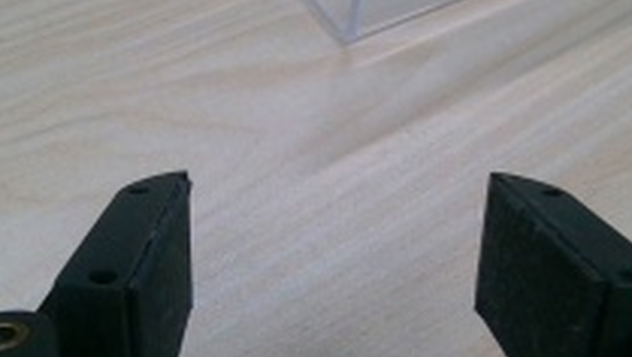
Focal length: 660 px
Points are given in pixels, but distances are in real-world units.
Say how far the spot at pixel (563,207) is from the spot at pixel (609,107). roughly 10.3 cm
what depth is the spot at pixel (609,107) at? roughly 18.1 cm
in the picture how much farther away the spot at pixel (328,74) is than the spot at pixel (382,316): roughly 3.8 cm
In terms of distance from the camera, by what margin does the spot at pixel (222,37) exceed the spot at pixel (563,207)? roughly 9.1 cm
